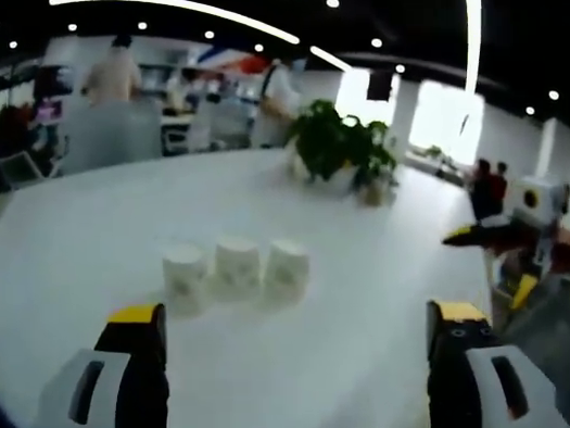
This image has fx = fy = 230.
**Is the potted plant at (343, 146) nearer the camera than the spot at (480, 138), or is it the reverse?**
The potted plant at (343, 146)

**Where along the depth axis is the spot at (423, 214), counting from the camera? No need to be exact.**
75 centimetres

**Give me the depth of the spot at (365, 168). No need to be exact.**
74 centimetres

